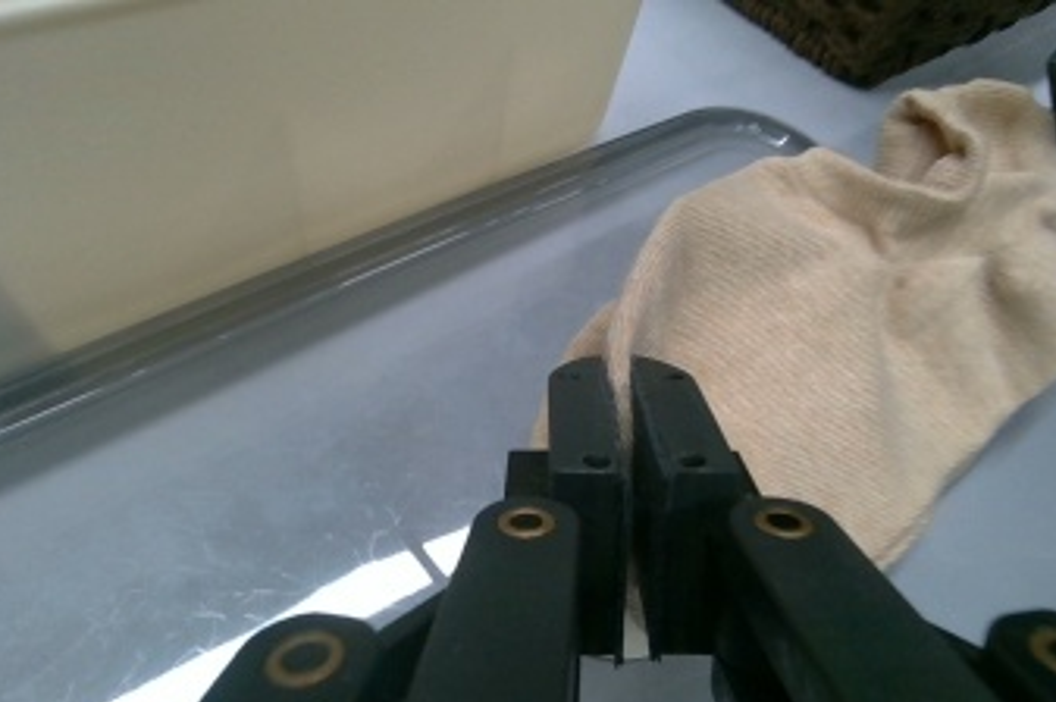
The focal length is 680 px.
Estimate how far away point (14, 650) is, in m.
0.12
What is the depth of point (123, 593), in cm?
12.5
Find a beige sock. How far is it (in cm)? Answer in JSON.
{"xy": [869, 302], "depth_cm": 14.6}
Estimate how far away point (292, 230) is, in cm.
15.9
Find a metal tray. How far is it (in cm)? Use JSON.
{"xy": [233, 471], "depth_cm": 14.1}
